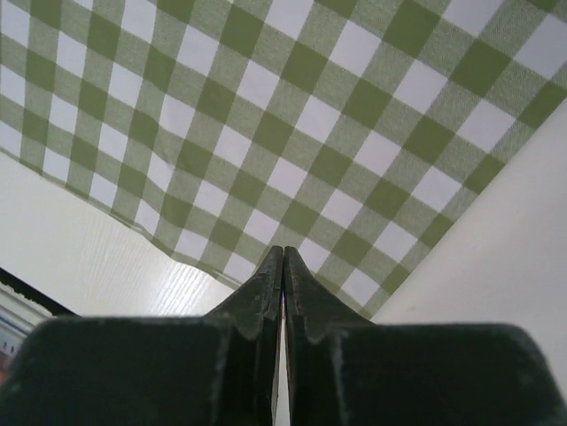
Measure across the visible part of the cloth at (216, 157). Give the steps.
True span ~ 40.9 cm
Opposite edges: (14, 157), (509, 157)
Span in pixels = 509 - 14 = 495 px
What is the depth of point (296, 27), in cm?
22.1
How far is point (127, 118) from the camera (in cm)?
27.5
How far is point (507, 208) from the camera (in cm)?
23.9
